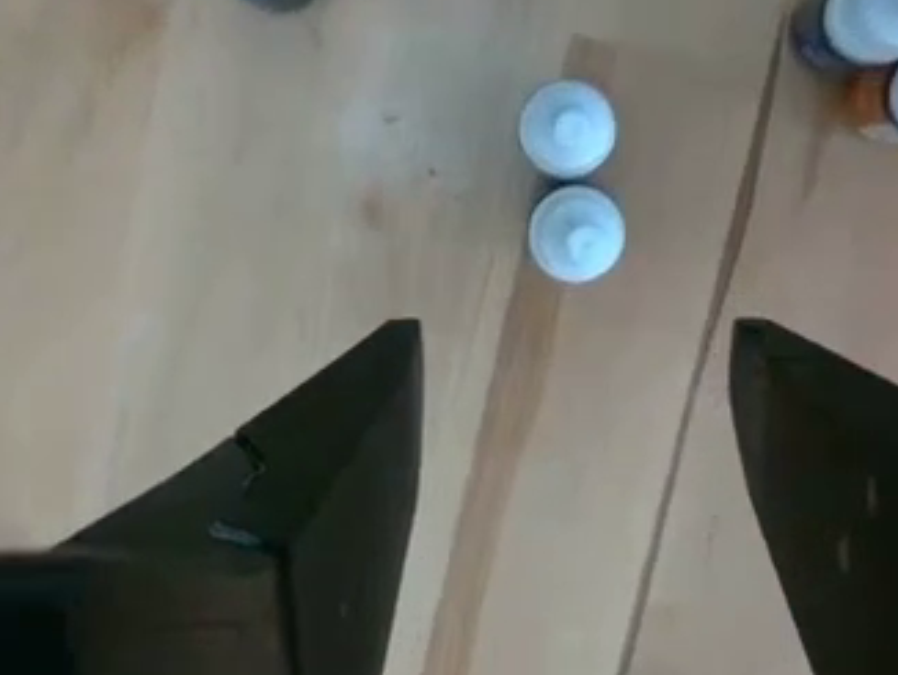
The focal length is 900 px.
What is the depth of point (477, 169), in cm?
19.9
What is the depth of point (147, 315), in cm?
20.2
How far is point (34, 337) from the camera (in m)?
0.20
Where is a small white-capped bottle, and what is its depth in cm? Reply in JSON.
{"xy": [574, 224], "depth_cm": 15.8}
